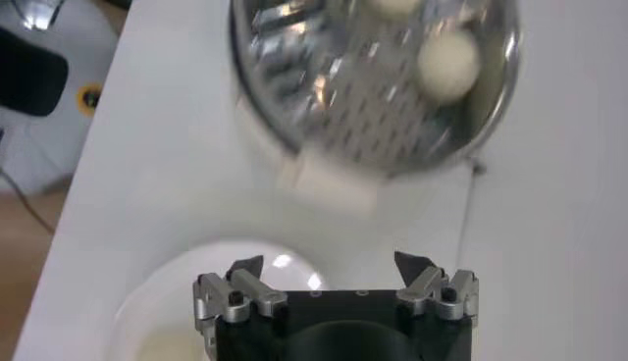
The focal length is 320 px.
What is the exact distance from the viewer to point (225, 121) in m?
0.457

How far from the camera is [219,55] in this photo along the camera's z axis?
45.9cm

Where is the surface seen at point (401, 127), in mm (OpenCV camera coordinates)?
(99, -69, 377)

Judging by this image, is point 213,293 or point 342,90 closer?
point 213,293

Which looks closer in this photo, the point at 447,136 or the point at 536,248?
the point at 447,136

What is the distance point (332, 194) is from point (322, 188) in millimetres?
11

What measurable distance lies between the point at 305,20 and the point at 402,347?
327mm

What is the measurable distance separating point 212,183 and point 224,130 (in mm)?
76

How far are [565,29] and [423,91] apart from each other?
383 millimetres

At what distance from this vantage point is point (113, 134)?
41.4 cm

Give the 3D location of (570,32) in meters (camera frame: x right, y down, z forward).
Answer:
(0.441, -0.266, 0.555)

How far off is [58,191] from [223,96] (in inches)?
30.94

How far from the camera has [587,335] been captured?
566mm

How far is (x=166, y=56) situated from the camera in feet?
1.435

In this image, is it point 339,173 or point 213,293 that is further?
point 339,173

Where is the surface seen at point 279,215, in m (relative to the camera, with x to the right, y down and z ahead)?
(-0.055, 0.042, 0.474)

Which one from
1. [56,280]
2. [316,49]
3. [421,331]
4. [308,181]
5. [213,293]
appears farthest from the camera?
[56,280]

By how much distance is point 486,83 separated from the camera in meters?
0.361

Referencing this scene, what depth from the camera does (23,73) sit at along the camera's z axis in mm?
783

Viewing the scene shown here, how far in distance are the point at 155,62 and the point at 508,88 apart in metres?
0.436

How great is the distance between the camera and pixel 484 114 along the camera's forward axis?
348 millimetres

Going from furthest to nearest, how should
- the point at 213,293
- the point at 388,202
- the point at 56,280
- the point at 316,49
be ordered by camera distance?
the point at 388,202
the point at 56,280
the point at 316,49
the point at 213,293

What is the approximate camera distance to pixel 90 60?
84.8 centimetres
